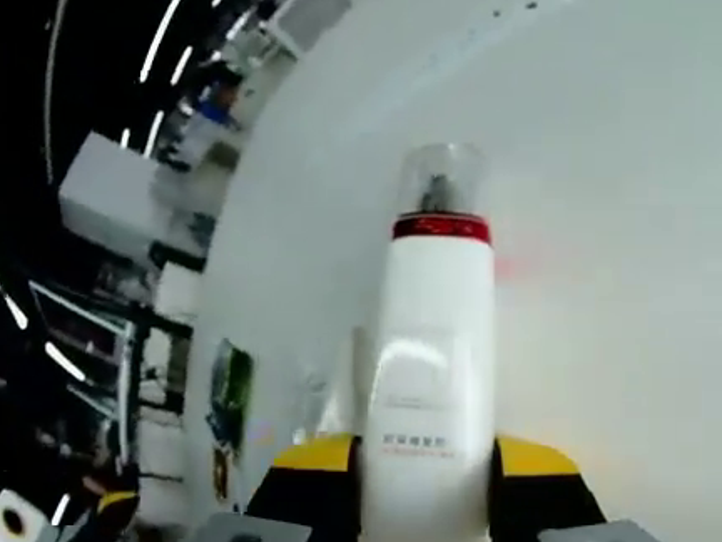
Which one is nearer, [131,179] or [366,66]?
[366,66]

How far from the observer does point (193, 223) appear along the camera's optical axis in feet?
12.310

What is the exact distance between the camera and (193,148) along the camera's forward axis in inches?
117.49

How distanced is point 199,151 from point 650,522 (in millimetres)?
3586

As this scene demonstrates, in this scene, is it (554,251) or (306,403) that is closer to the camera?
(554,251)

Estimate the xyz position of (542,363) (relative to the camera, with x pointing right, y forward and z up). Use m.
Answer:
(0.065, 0.113, -0.034)

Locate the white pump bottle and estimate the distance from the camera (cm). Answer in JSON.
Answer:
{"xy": [433, 409], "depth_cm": 8.6}

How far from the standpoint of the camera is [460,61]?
0.224 metres

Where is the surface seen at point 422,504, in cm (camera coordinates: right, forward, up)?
(1.4, 8.0, -6.3)

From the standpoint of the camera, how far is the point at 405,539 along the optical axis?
0.254 ft

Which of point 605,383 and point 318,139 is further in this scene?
point 318,139

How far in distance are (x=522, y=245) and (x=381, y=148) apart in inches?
6.28

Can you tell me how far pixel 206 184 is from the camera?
346.3cm

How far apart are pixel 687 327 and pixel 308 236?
283mm

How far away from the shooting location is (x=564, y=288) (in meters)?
0.115

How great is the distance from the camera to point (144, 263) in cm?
372.7

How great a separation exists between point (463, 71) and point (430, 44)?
88 mm

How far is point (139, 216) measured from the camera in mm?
3651
